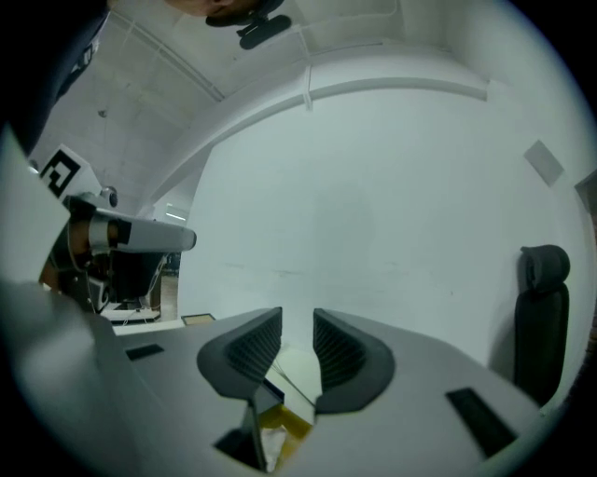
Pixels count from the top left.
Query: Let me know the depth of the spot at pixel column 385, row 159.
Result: The distance between the lens and the spot at pixel column 385, row 159 is 45.0cm.
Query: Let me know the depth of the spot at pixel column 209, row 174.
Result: The distance between the lens and the spot at pixel column 209, row 174 is 95.5cm.
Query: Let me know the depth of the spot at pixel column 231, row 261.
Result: The distance between the lens and the spot at pixel column 231, row 261 is 64.2cm.
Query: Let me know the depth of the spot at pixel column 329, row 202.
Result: The distance between the lens and the spot at pixel column 329, row 202 is 50.7cm.
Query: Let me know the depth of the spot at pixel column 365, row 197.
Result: The distance between the lens and the spot at pixel column 365, row 197 is 45.8cm.
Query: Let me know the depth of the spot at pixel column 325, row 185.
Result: The distance between the lens and the spot at pixel column 325, row 185 is 52.8cm.
